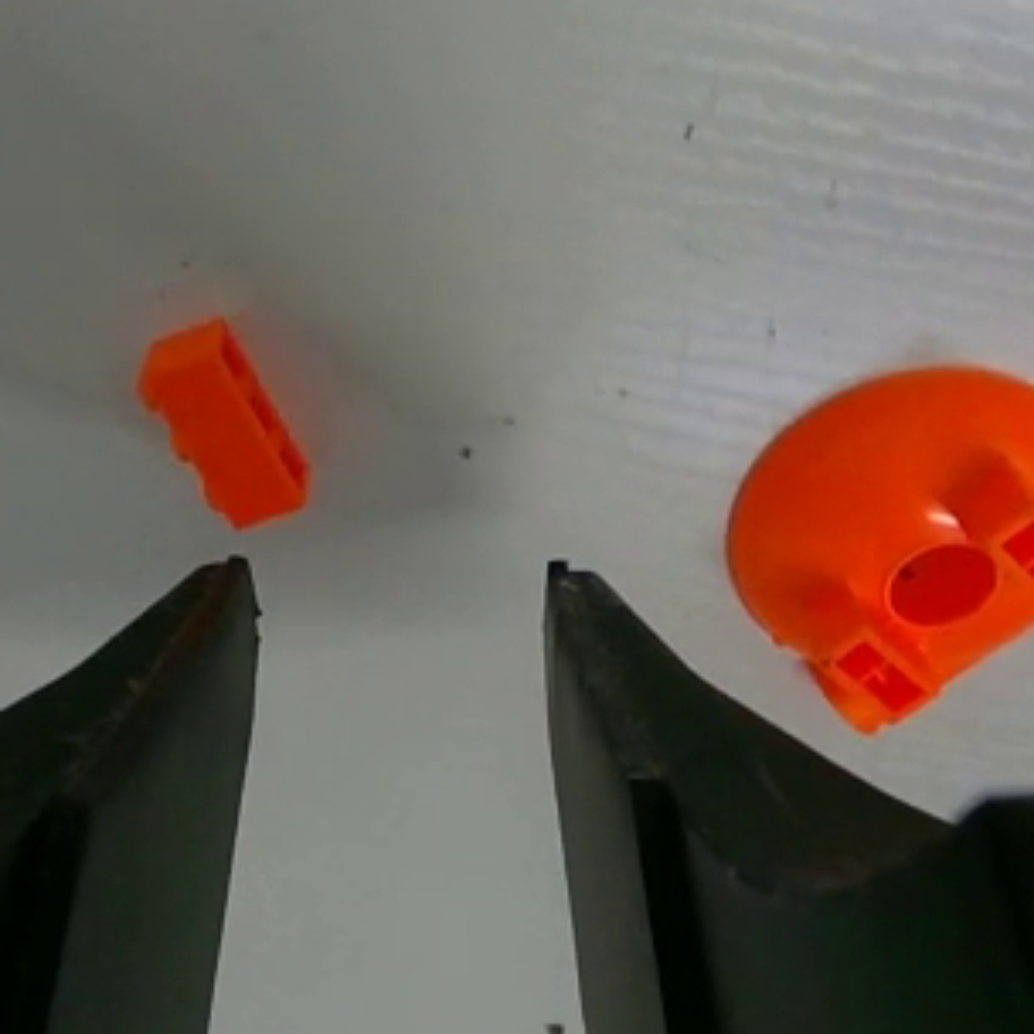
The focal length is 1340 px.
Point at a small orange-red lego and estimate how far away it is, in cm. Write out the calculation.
Location: (205, 389)
Endpoints: (170, 334), (274, 518)
Size in pixels = sqrt((274 - 170)^2 + (518 - 334)^2) = 211 px
Actual size ≈ 2.5 cm
Distance = focal length * actual size / size in pixels = 1340 * 2.5 / 211 = 15.9 cm
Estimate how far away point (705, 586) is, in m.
0.177
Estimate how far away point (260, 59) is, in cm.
13.8
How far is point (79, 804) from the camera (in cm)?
8.2
